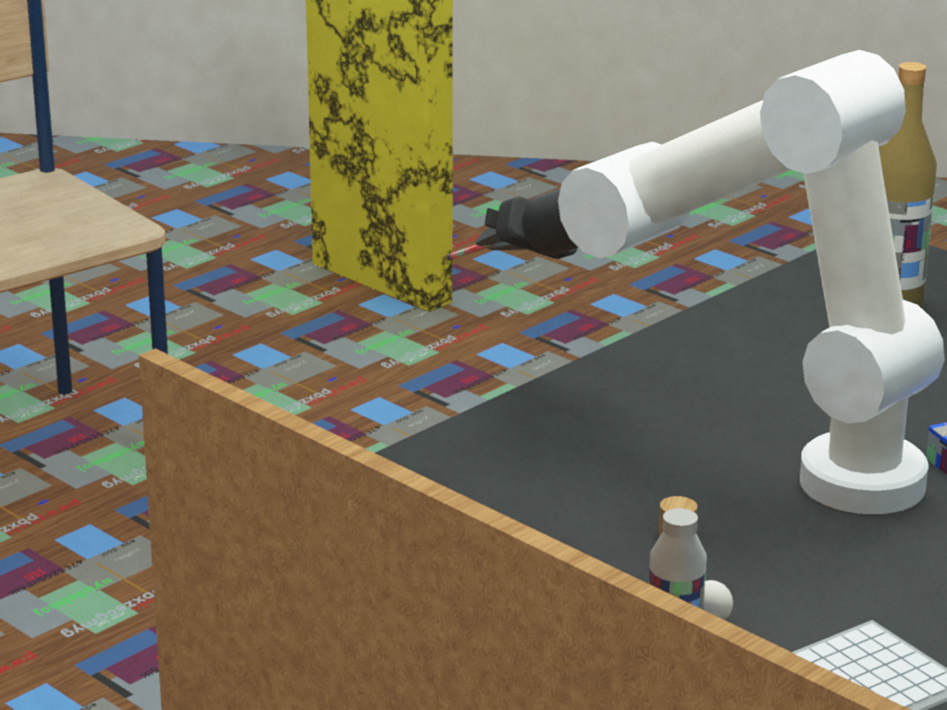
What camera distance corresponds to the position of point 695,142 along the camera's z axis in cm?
222.6

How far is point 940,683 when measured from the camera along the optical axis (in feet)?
6.322

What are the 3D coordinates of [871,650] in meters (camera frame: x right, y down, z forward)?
(0.350, 0.260, 1.972)

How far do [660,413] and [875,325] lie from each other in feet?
1.074

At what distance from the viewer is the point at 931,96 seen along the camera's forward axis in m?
5.370

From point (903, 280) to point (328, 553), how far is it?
95.1 cm

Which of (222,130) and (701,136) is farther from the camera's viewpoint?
(222,130)

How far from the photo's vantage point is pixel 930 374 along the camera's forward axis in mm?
2213

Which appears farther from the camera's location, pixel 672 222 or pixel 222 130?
pixel 222 130

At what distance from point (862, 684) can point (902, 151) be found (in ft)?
2.738

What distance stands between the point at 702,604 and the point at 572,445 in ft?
1.314

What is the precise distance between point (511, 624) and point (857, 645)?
0.355m

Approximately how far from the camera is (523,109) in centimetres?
550.7

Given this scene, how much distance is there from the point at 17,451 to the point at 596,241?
210.1 centimetres

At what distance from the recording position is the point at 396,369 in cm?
446.9

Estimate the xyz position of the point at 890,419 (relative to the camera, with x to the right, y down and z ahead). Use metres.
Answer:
(0.410, 0.063, 2.205)

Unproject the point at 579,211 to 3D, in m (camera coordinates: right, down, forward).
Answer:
(0.109, -0.148, 2.309)

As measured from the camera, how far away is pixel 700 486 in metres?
2.274

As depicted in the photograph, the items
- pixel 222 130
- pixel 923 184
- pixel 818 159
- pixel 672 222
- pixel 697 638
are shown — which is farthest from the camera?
pixel 222 130

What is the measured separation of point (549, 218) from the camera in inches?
94.12

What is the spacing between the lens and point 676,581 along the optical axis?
1.962 m

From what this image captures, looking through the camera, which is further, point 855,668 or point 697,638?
point 855,668

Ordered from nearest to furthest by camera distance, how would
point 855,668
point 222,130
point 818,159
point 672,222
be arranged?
1. point 855,668
2. point 818,159
3. point 672,222
4. point 222,130
